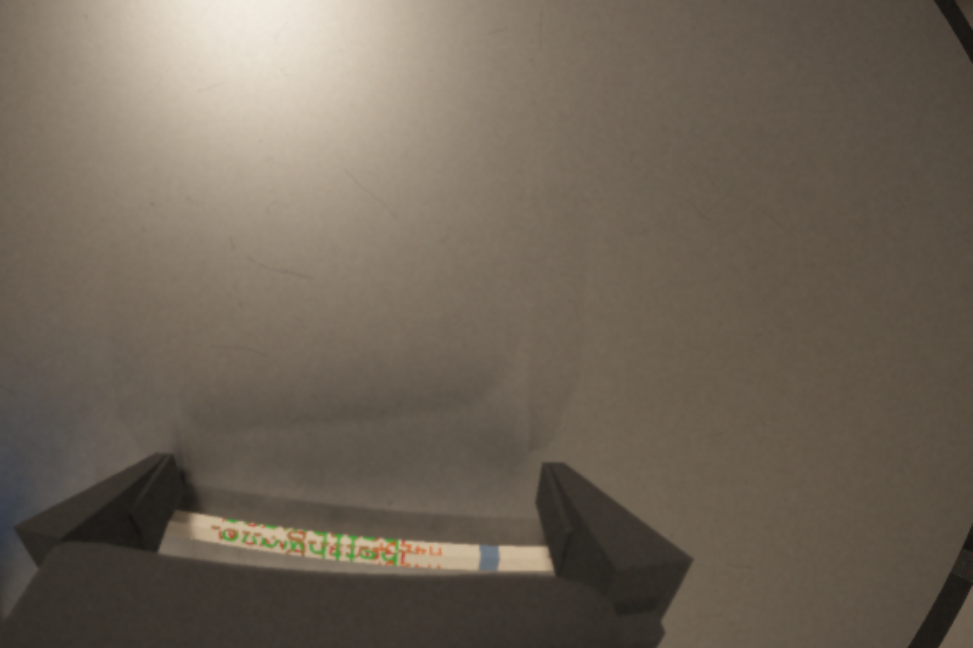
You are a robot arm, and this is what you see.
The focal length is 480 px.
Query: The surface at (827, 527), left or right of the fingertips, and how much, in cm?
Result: right 18
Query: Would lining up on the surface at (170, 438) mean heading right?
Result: no
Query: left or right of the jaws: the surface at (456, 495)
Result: right
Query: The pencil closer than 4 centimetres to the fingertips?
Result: yes
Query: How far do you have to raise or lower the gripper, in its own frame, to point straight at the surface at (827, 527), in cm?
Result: down 5
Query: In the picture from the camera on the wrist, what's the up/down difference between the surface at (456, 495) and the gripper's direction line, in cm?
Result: down 1
